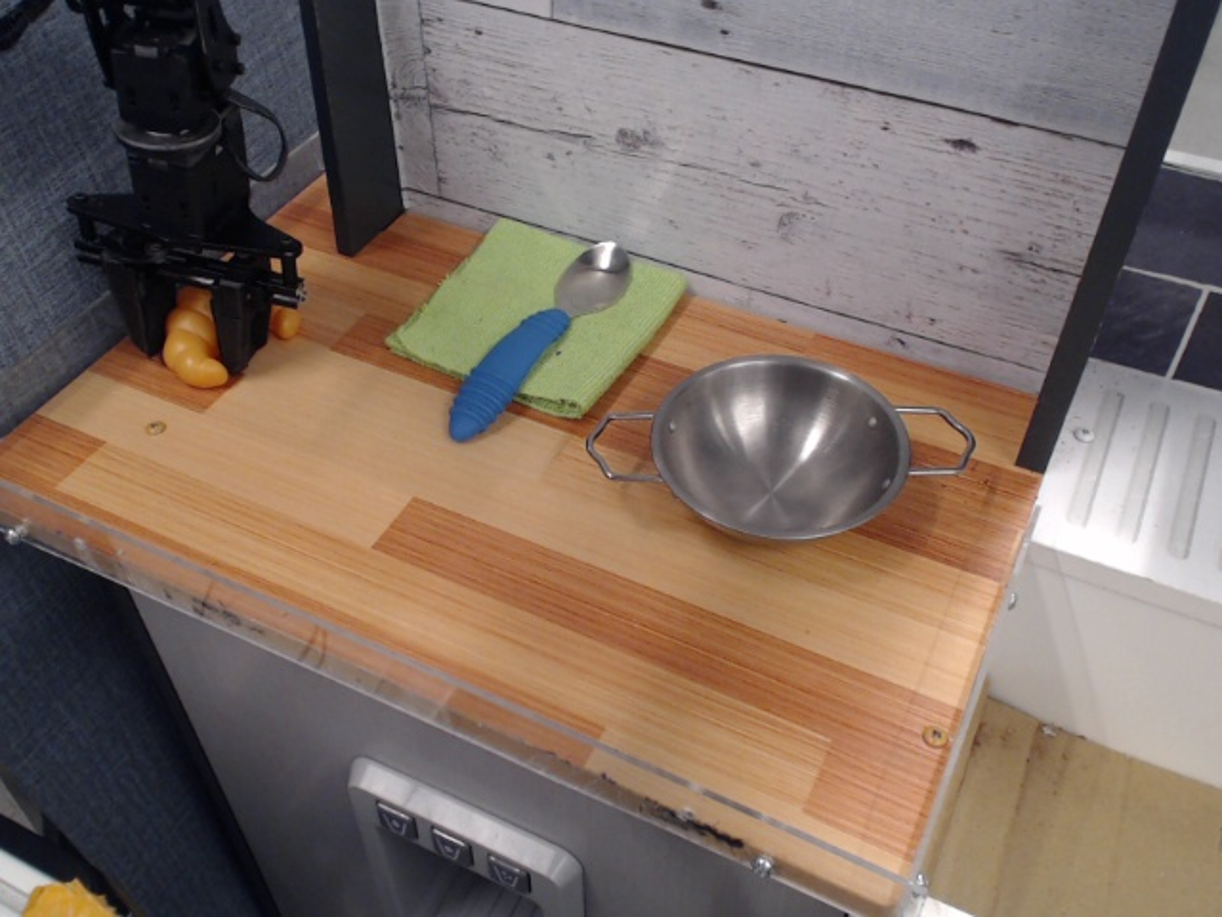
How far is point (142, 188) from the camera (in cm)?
46.8
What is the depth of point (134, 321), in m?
0.511
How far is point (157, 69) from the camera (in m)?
0.433
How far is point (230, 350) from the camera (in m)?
0.509
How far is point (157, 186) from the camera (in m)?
0.465
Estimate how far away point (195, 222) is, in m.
0.473
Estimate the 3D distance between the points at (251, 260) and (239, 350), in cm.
4.1
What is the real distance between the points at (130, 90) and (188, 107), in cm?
2.1
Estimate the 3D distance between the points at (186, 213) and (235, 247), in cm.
2.3
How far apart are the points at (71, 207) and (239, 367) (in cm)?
9.4
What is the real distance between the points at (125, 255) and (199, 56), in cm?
9.7
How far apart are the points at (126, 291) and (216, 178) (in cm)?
6.7
